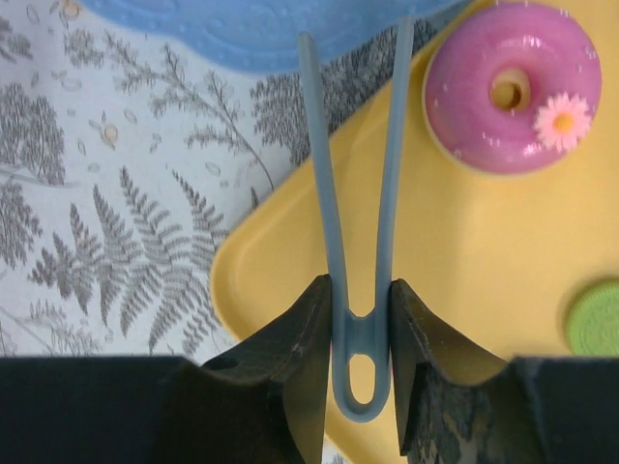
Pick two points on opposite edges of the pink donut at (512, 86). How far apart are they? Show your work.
True size ~ 6.4 cm
Edges: (428, 71), (596, 105)
Size in pixels = sqrt((596 - 428)**2 + (105 - 71)**2) = 171 px
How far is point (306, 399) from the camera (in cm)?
7.7
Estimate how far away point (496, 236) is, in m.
0.196
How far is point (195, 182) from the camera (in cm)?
21.4
